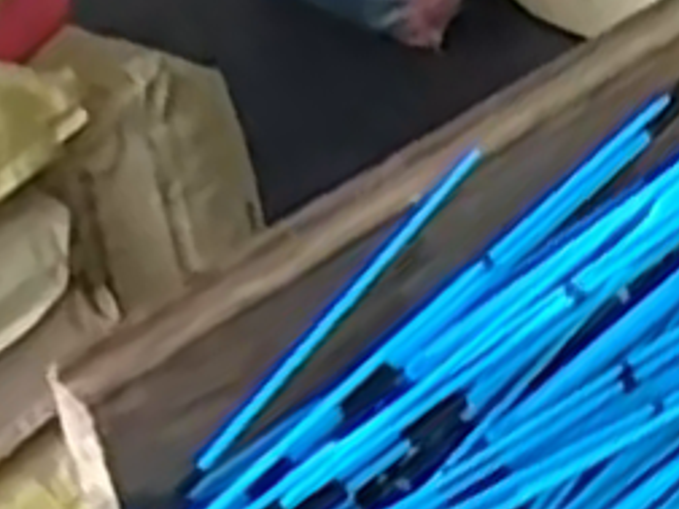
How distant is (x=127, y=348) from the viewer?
0.458m

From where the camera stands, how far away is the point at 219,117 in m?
1.761

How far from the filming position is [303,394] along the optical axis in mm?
449

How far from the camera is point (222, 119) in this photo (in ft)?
5.778

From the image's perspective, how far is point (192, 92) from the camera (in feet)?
5.555

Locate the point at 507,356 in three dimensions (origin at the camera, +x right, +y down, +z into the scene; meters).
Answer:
(0.047, 0.029, 0.458)

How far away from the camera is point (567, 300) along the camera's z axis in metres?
0.467

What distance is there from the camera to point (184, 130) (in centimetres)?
170.1

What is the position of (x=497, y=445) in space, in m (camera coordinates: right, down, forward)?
(0.042, 0.051, 0.440)

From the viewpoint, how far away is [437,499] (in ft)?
1.404

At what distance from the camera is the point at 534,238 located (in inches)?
19.45

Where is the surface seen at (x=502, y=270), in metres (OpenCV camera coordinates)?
(0.048, 0.005, 0.483)
